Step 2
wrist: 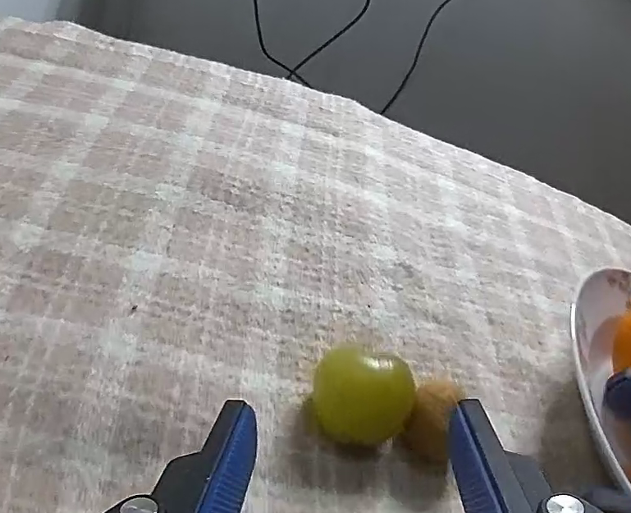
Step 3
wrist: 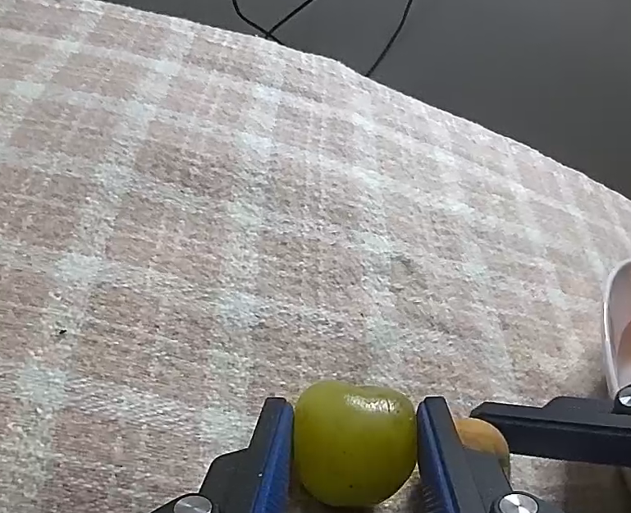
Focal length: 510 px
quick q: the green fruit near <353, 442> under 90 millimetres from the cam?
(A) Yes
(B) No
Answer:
(B)
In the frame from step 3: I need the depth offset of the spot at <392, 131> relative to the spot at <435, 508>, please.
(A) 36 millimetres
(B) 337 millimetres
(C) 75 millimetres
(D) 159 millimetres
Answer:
(D)
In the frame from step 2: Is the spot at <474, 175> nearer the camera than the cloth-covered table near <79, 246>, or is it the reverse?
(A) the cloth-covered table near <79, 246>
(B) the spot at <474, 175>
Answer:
(A)
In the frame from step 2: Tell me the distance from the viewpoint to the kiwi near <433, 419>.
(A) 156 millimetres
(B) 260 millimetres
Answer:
(A)
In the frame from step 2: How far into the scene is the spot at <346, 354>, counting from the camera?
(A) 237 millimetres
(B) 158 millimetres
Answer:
(B)
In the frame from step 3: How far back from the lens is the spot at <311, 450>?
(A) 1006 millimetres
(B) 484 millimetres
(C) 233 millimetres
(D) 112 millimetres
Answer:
(D)
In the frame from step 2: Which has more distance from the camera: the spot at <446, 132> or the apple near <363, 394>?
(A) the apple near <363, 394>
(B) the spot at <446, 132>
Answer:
(B)
